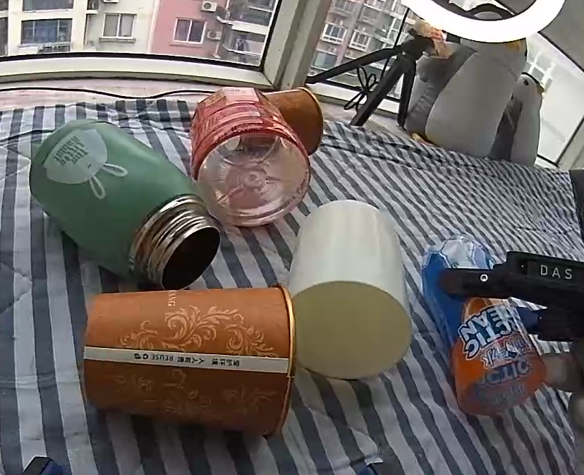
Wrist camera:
Input: What's the distance to pixel <0, 389> from the camera position?
Output: 16.5 centimeters
Input: How far is pixel <309, 124> located from pixel <0, 389>?
Output: 33.9 centimeters
Input: Find the depth of pixel <369, 183>.
Output: 46.1 centimeters
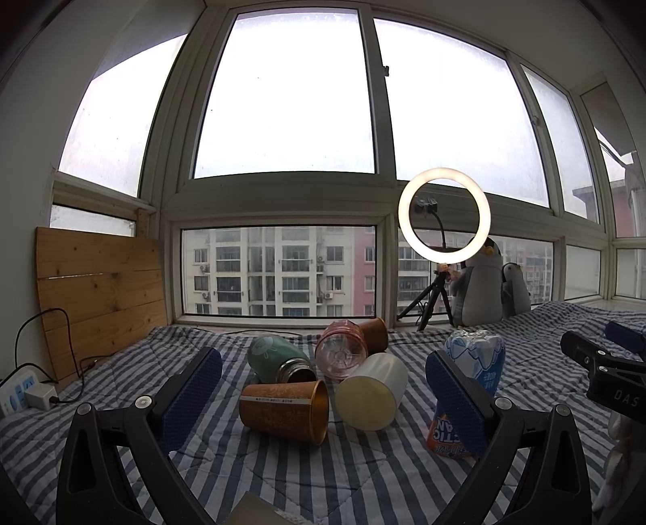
Input: What's the distance to pixel <373, 291> from the camera position?
Output: 75.8 centimeters
Input: How far is pixel <499, 359> located from pixel <451, 391>?
Output: 14.1 centimeters
Input: Find the depth of pixel <359, 195>.
Output: 67.3 centimeters
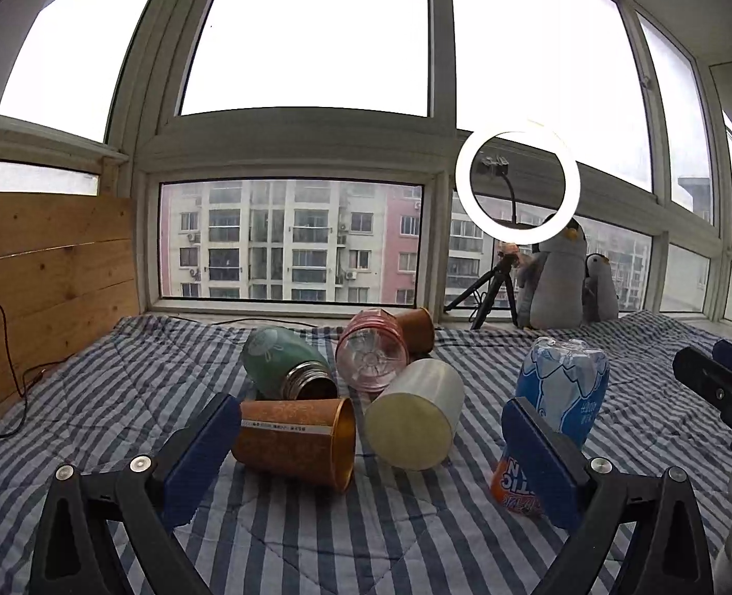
Input: What's the distance to pixel <517, 416> from the camera position?
Output: 8.9 centimeters
Input: How far is pixel <322, 266> located from pixel <409, 140>?
Output: 33.7 centimeters
Input: Find the depth of pixel <137, 193>.
Output: 55.6 centimeters
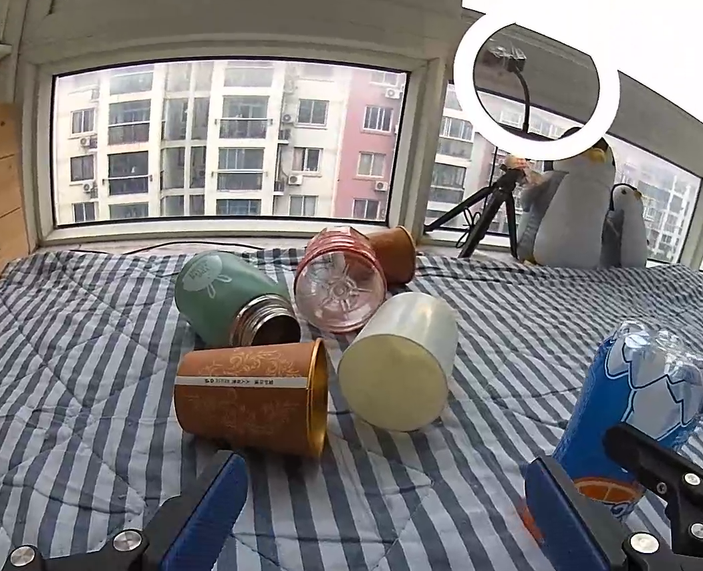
Input: What's the distance to pixel <321, 11> from the camera position?
Output: 52.8 centimeters
Input: How far is pixel <277, 358> located from pixel <273, 299>?
Output: 8.9 centimeters
Input: Find the depth of pixel <632, 311>.
Output: 53.6 centimeters
